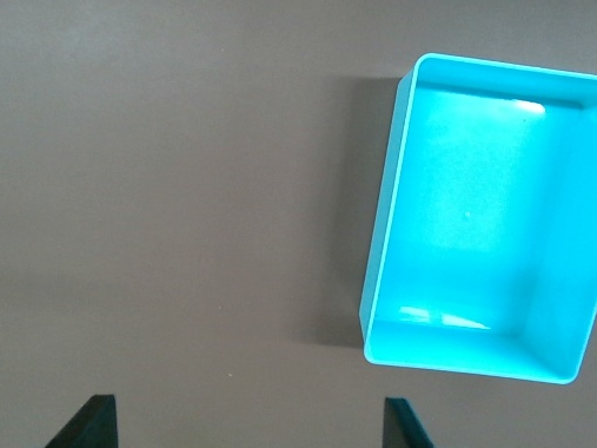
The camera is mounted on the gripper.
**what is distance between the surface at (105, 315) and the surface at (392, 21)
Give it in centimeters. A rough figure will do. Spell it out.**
Fifty centimetres

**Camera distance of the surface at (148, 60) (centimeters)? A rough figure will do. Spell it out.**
Fifty-two centimetres

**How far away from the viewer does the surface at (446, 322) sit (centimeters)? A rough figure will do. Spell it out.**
Fifty-nine centimetres

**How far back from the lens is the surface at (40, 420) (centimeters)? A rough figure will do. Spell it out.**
Sixty centimetres

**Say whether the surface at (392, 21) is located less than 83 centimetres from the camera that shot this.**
Yep

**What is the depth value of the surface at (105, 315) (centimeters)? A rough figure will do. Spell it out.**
Fifty-eight centimetres

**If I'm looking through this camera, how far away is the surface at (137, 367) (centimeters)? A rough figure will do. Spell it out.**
Fifty-nine centimetres

